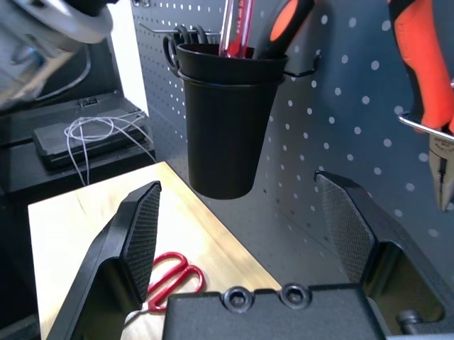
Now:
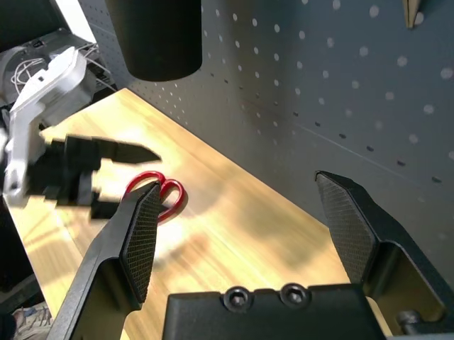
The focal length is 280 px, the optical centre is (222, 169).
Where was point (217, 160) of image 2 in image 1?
[239, 253]
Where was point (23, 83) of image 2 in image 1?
[74, 138]
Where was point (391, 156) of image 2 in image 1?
hidden
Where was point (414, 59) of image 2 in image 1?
[444, 237]
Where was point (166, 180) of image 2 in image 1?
[188, 266]
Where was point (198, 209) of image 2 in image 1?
hidden
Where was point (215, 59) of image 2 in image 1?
[258, 172]
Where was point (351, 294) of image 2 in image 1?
on the gripper
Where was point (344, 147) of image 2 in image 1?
hidden
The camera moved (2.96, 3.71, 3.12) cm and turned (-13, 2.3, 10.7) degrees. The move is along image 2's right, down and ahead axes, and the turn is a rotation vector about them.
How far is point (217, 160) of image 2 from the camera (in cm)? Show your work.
Match in image 1: (239, 253)
Lens distortion: small
Without the rotation = (239, 253) rotated by (13, -2.3, -10.7) degrees = (236, 184)
Shift in y = 184 - 160 = 24 px
Pixels from centre = 184 - 169 = 15 px
Depth = (focal length * move down - pixels from centre * move ahead) / shift = (280 * 3.71 - 15 * 3.12) / 24 = (1038.8 - 46.8) / 24 = 992 / 24 = 41.3 cm
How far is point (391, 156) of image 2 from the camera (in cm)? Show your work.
Match in image 1: hidden, so can't triangulate
Depth ≈ 20.1 cm
